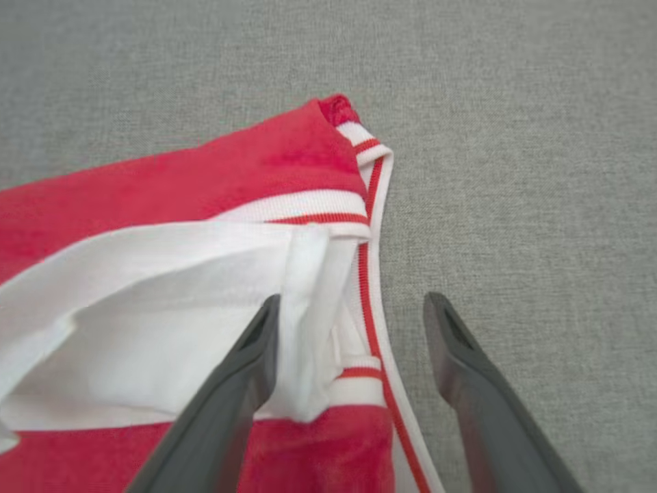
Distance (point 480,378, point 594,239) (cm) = 9.5
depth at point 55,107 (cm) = 16.7
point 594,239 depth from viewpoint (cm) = 12.4
